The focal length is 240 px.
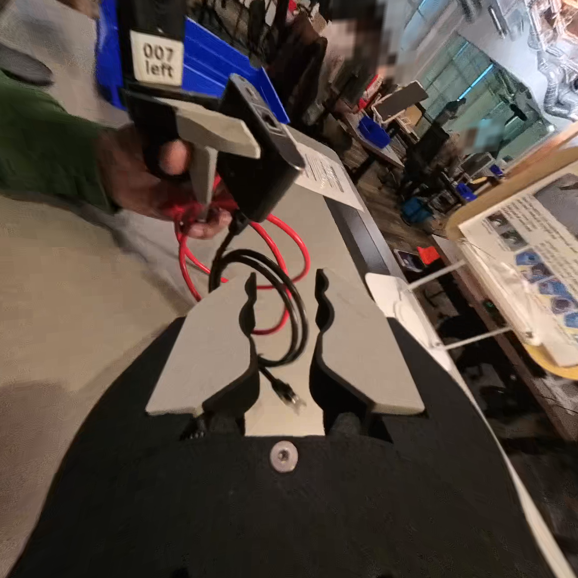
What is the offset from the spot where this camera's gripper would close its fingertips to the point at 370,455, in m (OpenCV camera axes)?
(0.018, 0.043, -0.094)

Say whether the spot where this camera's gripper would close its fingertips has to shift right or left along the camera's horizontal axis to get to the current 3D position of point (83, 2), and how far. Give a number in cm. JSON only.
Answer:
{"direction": "left", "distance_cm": 159.7}

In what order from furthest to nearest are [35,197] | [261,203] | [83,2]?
[83,2] > [35,197] > [261,203]

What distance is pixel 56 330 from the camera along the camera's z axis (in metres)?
0.205

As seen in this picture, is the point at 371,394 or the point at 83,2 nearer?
the point at 371,394

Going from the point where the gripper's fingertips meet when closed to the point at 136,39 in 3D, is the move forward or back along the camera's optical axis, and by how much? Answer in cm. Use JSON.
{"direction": "forward", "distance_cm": 3.5}

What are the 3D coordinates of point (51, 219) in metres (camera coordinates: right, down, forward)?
(-0.242, -0.070, 0.247)

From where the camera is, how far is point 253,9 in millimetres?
2948

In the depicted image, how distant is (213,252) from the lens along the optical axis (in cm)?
33.8

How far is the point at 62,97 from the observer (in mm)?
332

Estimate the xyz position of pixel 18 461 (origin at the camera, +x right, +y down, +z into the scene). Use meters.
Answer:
(-0.179, 0.114, 0.161)

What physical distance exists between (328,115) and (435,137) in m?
2.068

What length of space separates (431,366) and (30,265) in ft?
1.034

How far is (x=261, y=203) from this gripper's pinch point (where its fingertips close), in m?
0.053

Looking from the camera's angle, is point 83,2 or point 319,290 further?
point 83,2

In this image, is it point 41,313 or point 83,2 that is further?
point 83,2

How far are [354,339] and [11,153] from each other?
1.003 ft

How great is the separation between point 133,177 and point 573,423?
1.960 metres

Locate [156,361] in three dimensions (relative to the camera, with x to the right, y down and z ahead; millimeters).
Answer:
(-41, 22, 76)

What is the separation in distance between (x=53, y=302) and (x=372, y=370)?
10.71 inches

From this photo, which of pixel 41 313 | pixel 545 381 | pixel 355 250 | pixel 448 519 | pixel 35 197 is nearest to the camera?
pixel 448 519

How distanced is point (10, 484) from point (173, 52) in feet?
1.087

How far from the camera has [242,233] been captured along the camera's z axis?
1.277ft

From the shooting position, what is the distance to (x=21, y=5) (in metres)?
0.380

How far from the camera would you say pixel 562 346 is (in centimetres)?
36.3

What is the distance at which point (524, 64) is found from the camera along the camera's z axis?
15.885 feet

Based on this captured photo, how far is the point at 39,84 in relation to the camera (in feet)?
1.045
